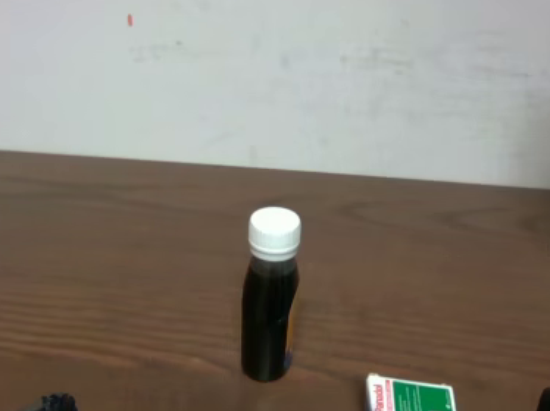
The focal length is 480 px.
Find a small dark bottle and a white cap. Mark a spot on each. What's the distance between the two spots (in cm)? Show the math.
Small dark bottle: at (271, 284), depth: about 28.0 cm
White cap: at (271, 235), depth: about 26.7 cm
Offset in the image plane: about 2.8 cm
Depth offset = 28.0 - 26.7 = 1.3 cm
Total distance = sqrt(offset in the image plane^2 + depth offset^2) = sqrt(2.8^2 + 1.3^2) = 3.1 cm
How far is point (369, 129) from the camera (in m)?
0.591
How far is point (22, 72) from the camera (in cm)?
57.3
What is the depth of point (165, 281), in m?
0.409
